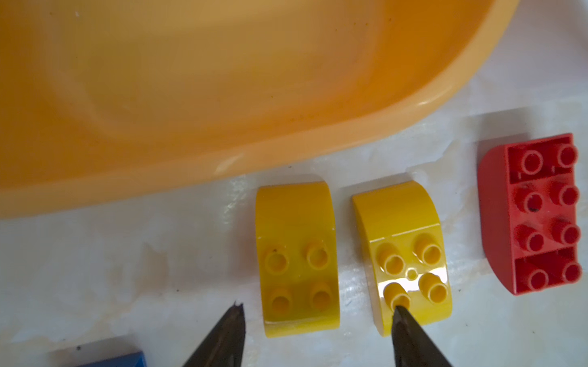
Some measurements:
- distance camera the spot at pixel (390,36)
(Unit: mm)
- ~104 mm
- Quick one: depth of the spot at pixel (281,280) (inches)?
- ~4.5 in
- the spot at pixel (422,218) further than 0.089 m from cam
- yes
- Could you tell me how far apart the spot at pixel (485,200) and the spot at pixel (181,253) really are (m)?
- ~0.145 m
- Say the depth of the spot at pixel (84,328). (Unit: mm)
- ~135 mm
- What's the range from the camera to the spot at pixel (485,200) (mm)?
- ~123 mm
